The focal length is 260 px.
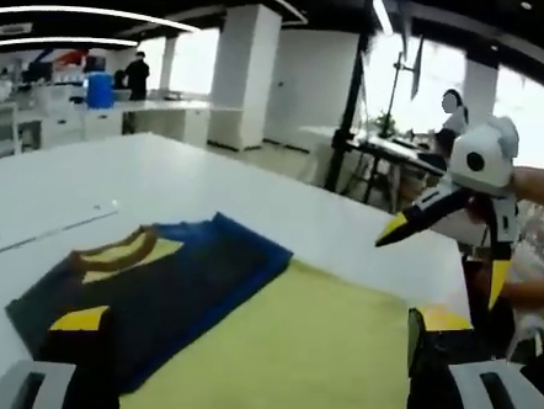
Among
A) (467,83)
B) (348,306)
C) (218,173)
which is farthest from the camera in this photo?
(467,83)

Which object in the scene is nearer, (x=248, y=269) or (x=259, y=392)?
(x=259, y=392)

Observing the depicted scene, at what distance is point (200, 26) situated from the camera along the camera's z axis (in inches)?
178.26

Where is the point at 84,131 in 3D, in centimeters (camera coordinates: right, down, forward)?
(-162.0, -63.1, 176.8)

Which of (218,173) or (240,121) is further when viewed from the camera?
(240,121)

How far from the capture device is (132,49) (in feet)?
16.74

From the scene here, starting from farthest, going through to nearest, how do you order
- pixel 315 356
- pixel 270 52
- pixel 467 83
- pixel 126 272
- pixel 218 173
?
pixel 270 52 > pixel 467 83 > pixel 218 173 > pixel 126 272 > pixel 315 356

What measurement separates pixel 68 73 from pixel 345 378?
6576 mm

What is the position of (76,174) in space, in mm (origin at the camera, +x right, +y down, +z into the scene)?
(-471, -71, 501)

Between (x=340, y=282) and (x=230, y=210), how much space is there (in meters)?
0.25

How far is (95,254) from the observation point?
27.8 centimetres

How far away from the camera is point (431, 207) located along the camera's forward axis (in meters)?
0.28

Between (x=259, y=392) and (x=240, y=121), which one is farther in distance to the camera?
(x=240, y=121)

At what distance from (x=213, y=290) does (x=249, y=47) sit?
4556 mm

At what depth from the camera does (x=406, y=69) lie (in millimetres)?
1404

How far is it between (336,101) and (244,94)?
1.72 meters

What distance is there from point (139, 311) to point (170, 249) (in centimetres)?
12.0

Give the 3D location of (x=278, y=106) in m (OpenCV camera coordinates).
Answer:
(0.148, -1.974, 5.024)

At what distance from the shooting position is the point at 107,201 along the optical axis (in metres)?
0.42

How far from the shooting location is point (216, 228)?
404 mm

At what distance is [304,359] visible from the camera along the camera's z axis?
0.22 meters

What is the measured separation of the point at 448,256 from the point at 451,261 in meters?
0.02

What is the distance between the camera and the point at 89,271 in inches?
9.78
